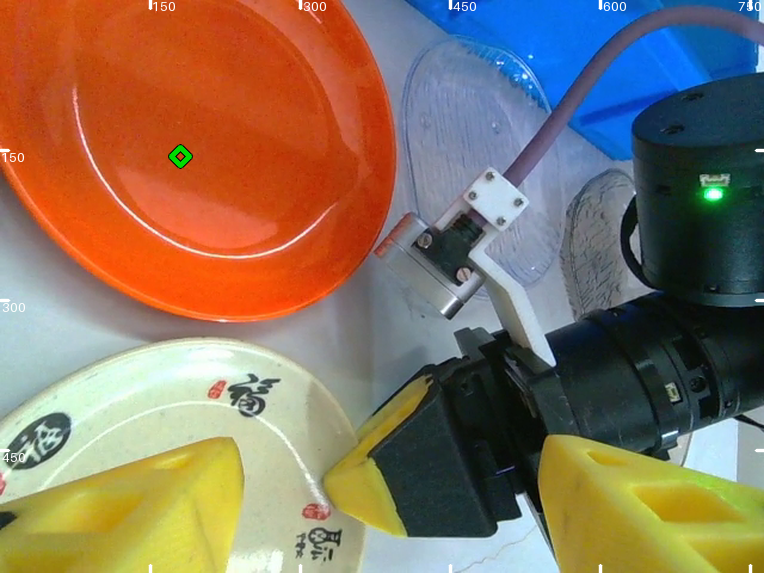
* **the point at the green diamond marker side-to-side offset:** Left by 7.4 centimeters
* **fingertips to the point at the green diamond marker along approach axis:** 10.0 centimeters
